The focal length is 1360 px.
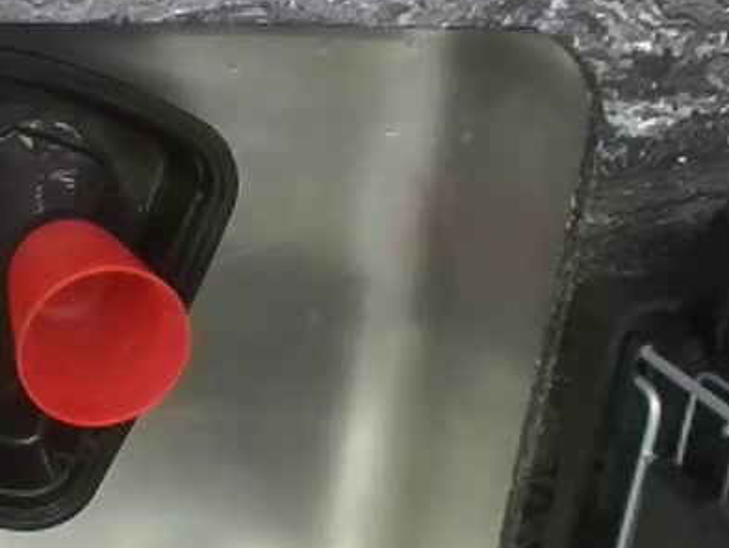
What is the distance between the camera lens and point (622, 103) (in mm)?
562

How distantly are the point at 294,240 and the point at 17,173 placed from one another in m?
0.143

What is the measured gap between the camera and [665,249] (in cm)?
59.2

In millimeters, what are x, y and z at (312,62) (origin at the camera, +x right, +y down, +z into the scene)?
(-26, -98, 651)

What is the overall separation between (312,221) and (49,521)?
0.647 feet

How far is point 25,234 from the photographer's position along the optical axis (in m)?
0.634

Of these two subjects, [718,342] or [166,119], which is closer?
[718,342]

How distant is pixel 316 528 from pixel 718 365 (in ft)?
0.975

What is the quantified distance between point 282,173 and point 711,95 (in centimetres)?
19.5

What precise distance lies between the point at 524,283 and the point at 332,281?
0.374 feet

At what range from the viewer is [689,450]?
52.5 centimetres

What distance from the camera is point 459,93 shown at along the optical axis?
658 mm

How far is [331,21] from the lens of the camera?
504 millimetres

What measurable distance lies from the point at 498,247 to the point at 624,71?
4.54 inches

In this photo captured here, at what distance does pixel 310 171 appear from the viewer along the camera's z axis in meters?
0.673

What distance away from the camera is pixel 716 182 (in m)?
0.591

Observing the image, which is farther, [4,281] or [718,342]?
[4,281]

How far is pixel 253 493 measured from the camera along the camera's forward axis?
73.6 cm

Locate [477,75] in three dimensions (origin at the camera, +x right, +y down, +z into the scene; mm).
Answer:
(47, -88, 644)

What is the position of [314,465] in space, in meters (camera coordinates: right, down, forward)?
(-0.027, 0.103, 0.741)
